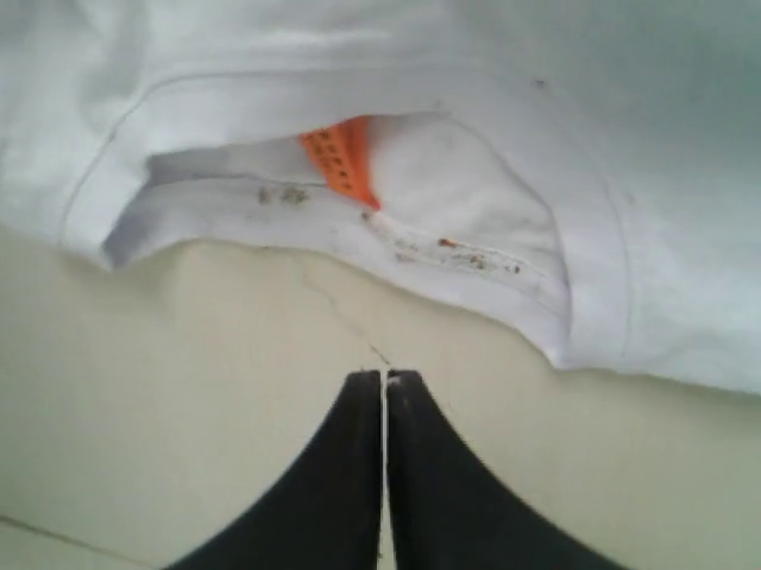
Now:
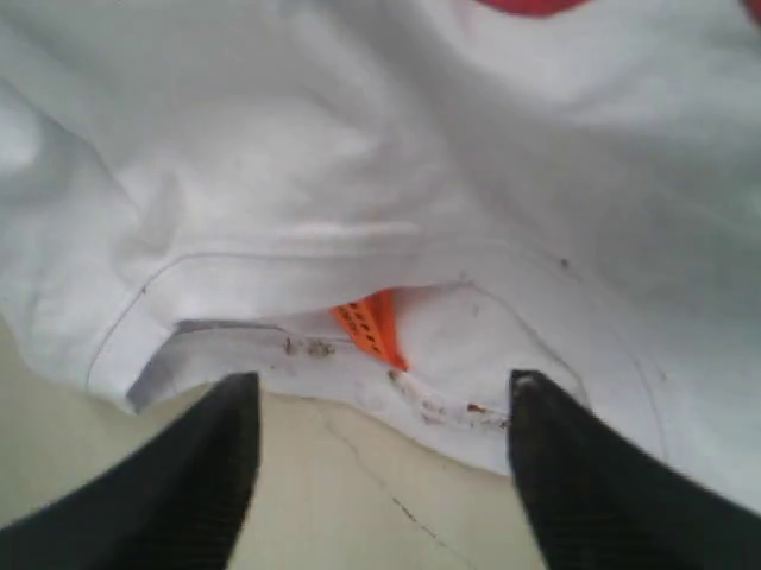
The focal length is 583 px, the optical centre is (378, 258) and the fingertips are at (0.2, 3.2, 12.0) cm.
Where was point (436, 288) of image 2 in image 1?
[410, 118]
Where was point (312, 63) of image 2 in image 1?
out of view
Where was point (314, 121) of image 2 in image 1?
out of view
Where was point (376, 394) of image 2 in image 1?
[350, 239]
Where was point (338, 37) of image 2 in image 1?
out of view
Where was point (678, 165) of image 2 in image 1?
out of view
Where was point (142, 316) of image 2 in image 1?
[113, 164]
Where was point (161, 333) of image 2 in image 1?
[133, 182]
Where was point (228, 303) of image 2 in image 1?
[197, 132]
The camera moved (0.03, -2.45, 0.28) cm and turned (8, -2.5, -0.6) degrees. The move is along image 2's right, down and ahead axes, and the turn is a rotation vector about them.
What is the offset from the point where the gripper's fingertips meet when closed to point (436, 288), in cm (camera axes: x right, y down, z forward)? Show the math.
Match in image 1: (410, 118)
Lens distortion: small
With the camera's turn undone = (410, 118) rotated by (-8, 2.5, 0.6) degrees = (436, 202)
Disparity in y = 202 - 288 = -86 px
Pixels from centre = 202 - 258 = -56 px
Depth = (focal length · move down - pixels from centre · move ahead) / disparity = (583 · (-2.45) - (-56) · 0.28) / (-86) = (-1428.35 - (-15.68)) / (-86) = -1412.67 / (-86) = 16.4 cm
Right of the camera = (x - centre x) · depth / focal length = (436 - 378) · 16.4 / 583 = 1.6 cm
Down from the camera = (y - centre y) · depth / focal length = (288 - 258) · 16.4 / 583 = 0.8 cm
From the fingertips = (right, down, depth) - fingertips = (1.6, 0.8, 16.4) - (0.2, 3.2, 12.0) = (1.4, -2.4, 4.4) cm
Between the fingers? no
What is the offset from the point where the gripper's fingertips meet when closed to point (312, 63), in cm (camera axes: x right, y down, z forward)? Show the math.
Match in image 1: out of view, so can't triangulate
Estimated depth ≈ 12.0 cm
Right of the camera = (x - centre x) · depth / focal length = (312 - 378) · 12.0 / 583 = -1.4 cm
Down from the camera = (y - centre y) · depth / focal length = (63 - 258) · 12.0 / 583 = -4.0 cm
From the fingertips = (right, down, depth) - fingertips = (-1.4, -4.0, 12.0) - (0.2, 3.2, 12.0) = (-1.6, -7.2, 0.0) cm
Between the fingers? no
